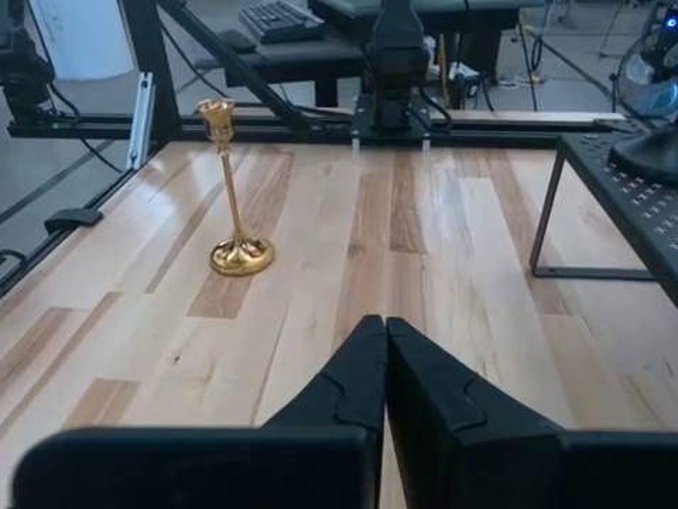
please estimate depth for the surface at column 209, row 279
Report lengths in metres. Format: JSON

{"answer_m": 0.437}

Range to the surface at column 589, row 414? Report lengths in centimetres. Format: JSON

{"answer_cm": 31.2}

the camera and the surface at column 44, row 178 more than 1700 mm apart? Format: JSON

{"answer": true}

